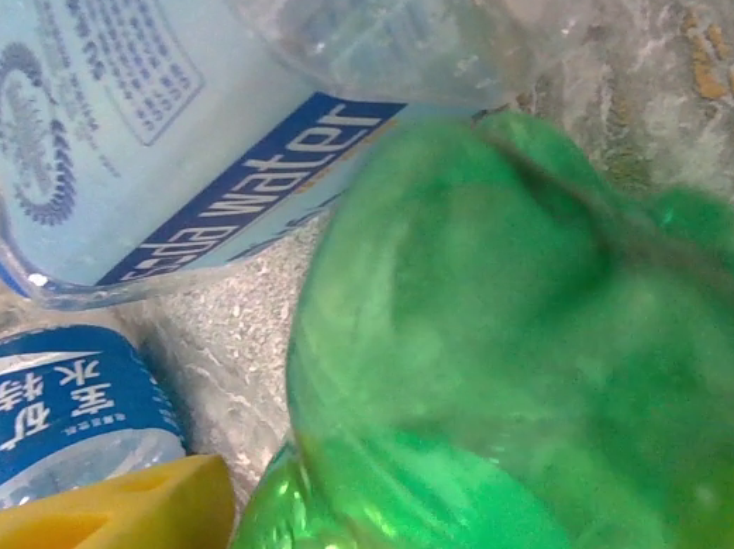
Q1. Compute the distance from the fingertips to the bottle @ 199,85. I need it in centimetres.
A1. around 7.1 cm

